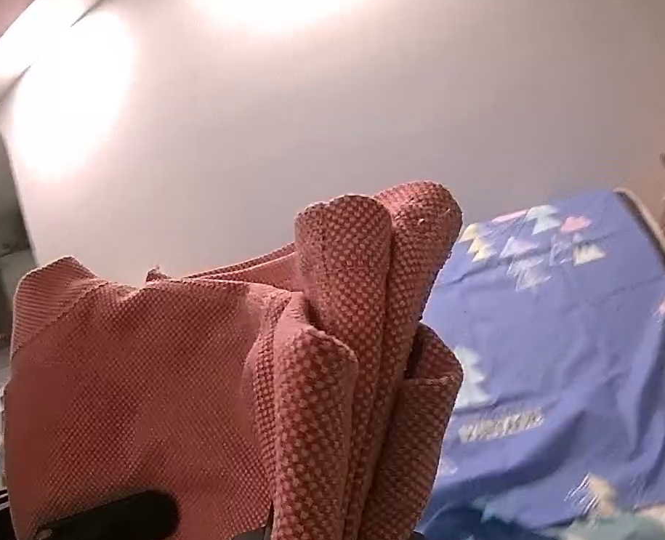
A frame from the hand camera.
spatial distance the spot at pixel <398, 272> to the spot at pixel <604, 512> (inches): 27.0
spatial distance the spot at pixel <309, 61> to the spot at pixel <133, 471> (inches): 53.7
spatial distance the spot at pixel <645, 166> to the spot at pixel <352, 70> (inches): 34.5
